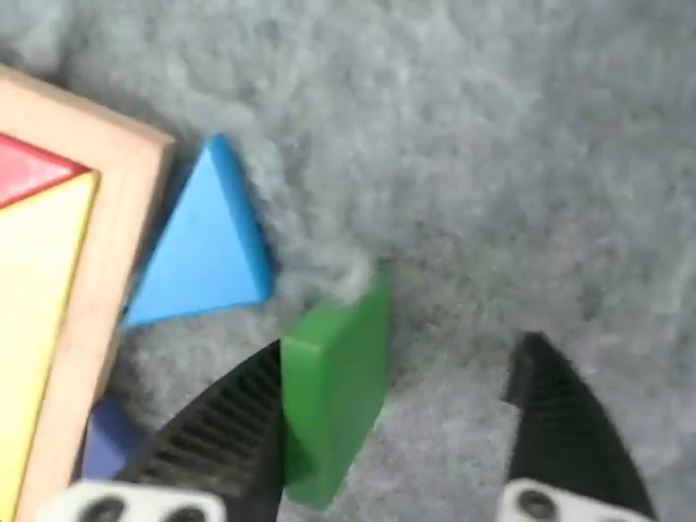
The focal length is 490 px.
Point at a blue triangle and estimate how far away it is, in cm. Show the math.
Position in the image: (209, 263)
Edge pixels: (166, 227), (272, 278)
Apparent span = √((272 − 166)² + (278 − 227)²) = 118 px
True span ≈ 2.3 cm
Distance from the camera = focal length × true span ÷ apparent span = 490 × 2.3 ÷ 118 = 9.6 cm
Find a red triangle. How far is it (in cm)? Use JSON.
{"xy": [29, 169], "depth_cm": 9.1}
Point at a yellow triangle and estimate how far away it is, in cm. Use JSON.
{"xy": [41, 227], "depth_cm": 9.6}
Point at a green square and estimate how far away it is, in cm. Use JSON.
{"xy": [334, 350], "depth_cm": 9.4}
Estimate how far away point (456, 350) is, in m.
0.118
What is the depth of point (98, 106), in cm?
9.4
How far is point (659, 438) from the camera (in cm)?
12.7
